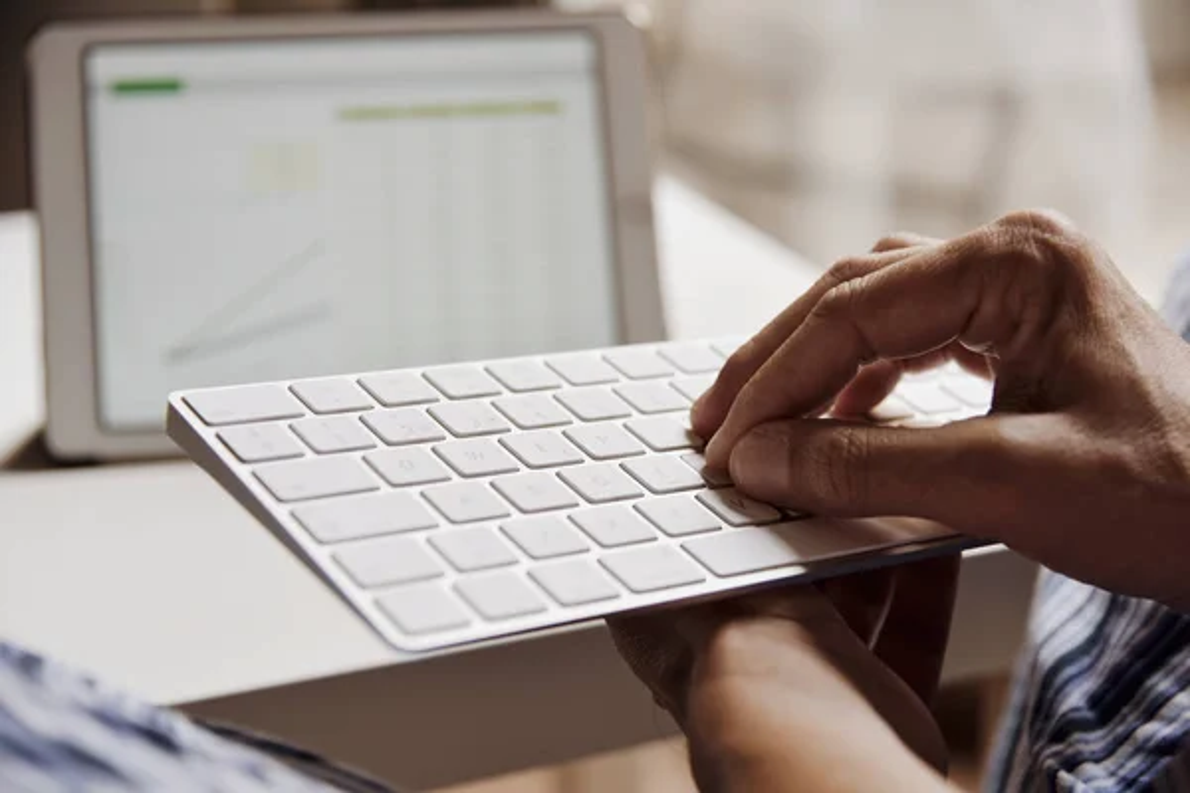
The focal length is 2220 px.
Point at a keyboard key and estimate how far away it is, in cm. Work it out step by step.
Position in the image: (792, 544)
Edge pixels: (691, 554), (921, 536)
Size in pixels = sqrt((921 - 691)^2 + (554 - 536)^2) = 231 px
Real size: about 5.8 cm
Depth = focal length * real size / size in pixels = 2220 * 5.8 / 231 = 55.7 cm
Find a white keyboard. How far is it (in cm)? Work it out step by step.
Position in the image: (526, 488)
Edge pixels: (169, 429), (966, 542)
Size in pixels = sqrt((966 - 169)^2 + (542 - 429)^2) = 805 px
Real size: about 20.4 cm
Depth = focal length * real size / size in pixels = 2220 * 20.4 / 805 = 56.3 cm
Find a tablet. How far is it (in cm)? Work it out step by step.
Position in the image: (328, 203)
Edge pixels: (42, 244), (643, 155)
Size in pixels = sqrt((643 - 42)^2 + (244 - 155)^2) = 608 px
Real size: about 22.7 cm
Depth = focal length * real size / size in pixels = 2220 * 22.7 / 608 = 82.9 cm
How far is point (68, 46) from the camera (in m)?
0.811
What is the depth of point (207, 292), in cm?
81.5
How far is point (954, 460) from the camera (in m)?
0.551
